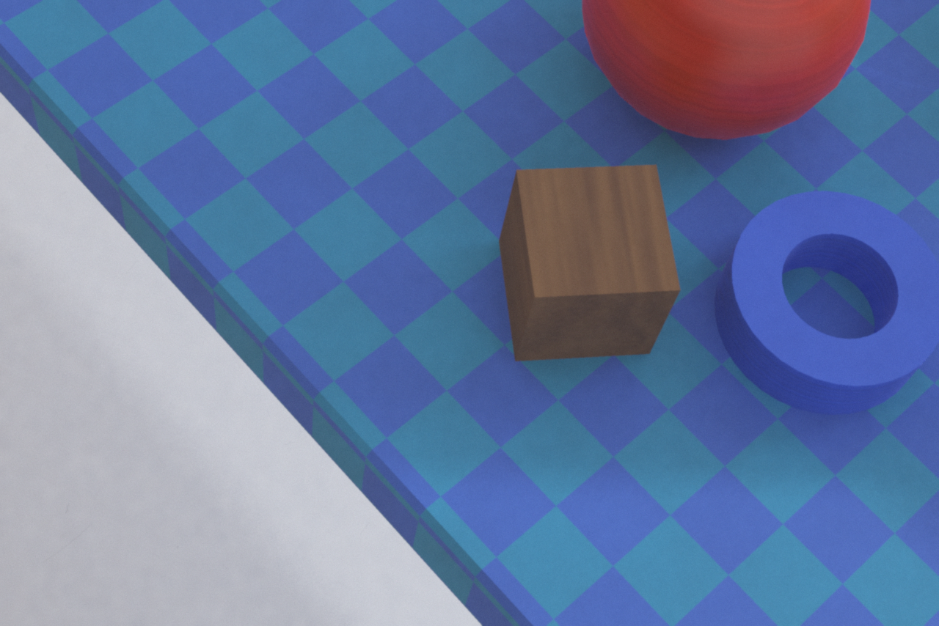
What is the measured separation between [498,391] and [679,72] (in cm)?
9.7

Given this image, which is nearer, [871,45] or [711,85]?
[711,85]

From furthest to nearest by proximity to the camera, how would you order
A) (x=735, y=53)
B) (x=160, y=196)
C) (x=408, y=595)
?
(x=408, y=595) > (x=160, y=196) > (x=735, y=53)

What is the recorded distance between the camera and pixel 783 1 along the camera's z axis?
39.7 cm

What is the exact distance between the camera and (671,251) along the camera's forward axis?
1.294 ft

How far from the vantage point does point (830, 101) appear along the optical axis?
0.468 meters

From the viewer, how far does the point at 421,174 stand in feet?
1.446

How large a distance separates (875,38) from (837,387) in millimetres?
133

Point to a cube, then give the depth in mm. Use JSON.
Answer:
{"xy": [587, 262], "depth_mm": 390}

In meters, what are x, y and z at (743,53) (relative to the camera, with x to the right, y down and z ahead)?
(0.071, -0.067, 0.401)

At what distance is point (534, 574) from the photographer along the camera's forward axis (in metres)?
0.391

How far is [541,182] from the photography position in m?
0.400

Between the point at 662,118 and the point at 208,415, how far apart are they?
84.7 centimetres

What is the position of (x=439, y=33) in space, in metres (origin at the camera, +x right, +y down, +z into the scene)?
(-0.009, -0.084, 0.464)

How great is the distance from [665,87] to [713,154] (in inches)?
1.83

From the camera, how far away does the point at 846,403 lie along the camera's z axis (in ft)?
1.356

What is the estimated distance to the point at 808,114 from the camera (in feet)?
1.525

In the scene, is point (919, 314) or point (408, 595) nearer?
point (919, 314)
